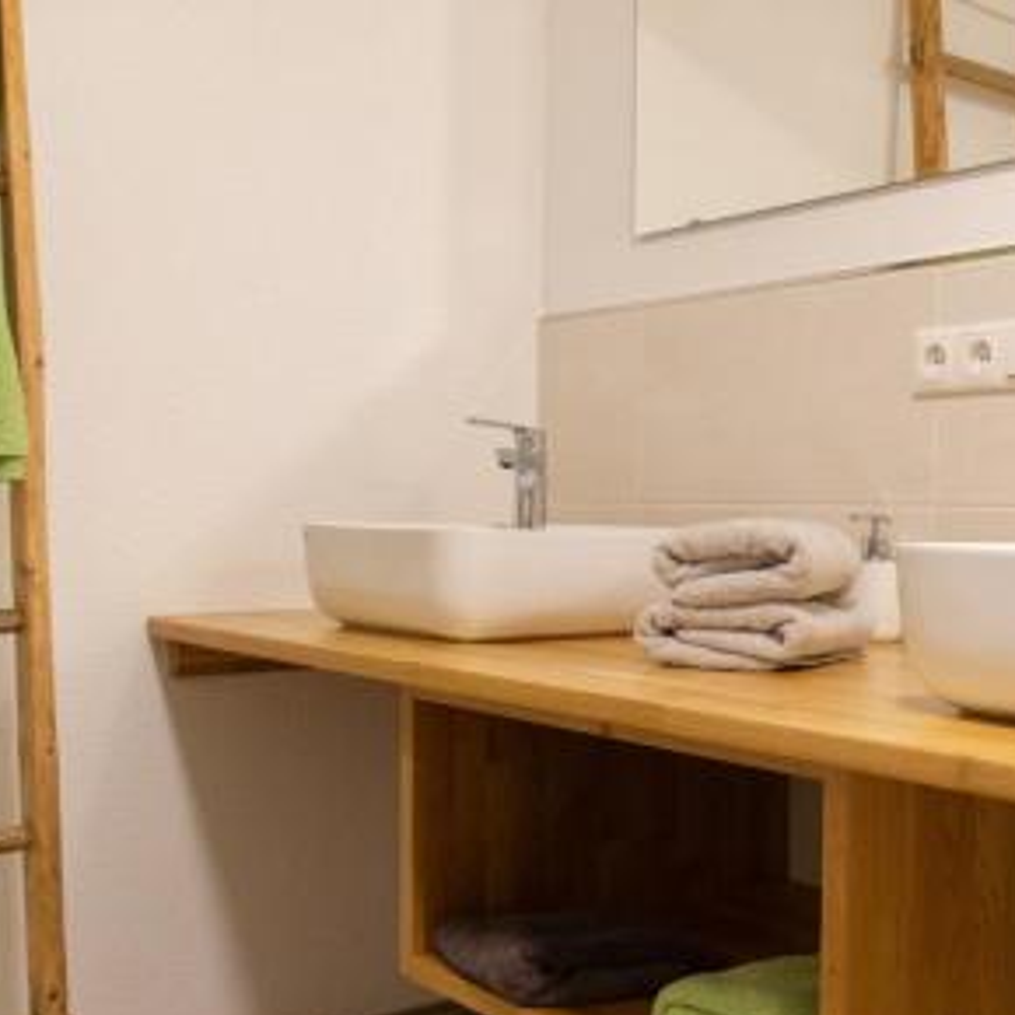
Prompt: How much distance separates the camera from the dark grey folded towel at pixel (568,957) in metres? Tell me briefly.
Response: Maybe 1.97m.

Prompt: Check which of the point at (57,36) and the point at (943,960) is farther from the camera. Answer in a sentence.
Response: I think the point at (57,36).

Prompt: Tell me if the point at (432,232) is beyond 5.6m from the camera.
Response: No.

